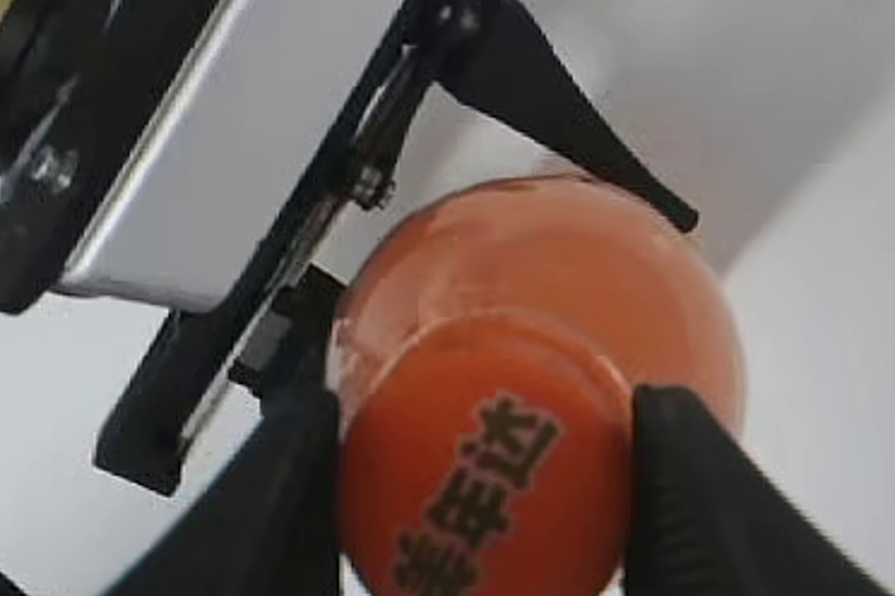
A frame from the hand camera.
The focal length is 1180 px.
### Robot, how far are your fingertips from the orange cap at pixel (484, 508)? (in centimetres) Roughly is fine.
1

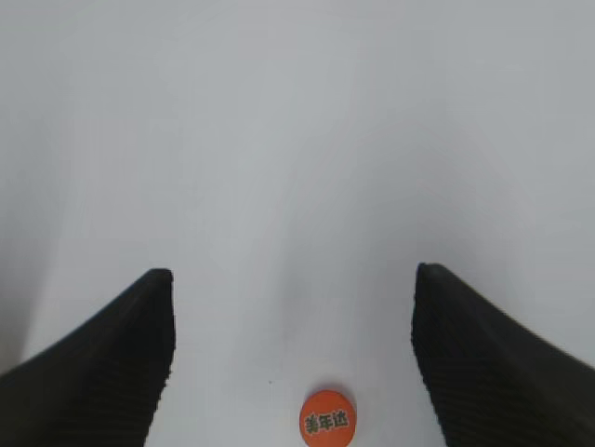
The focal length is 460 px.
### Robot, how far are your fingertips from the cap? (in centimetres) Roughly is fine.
13

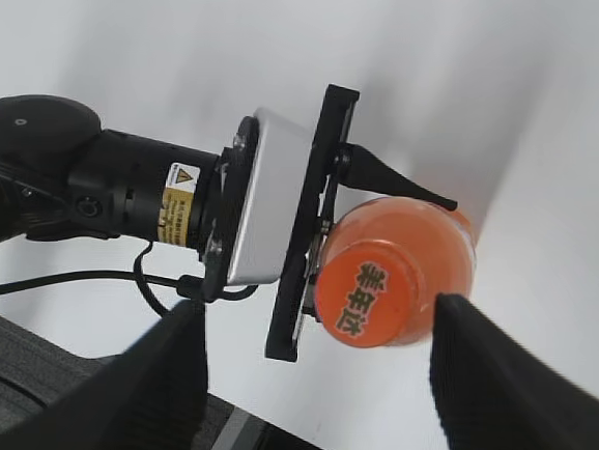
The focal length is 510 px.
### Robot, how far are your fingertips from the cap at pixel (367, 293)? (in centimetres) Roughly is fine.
3

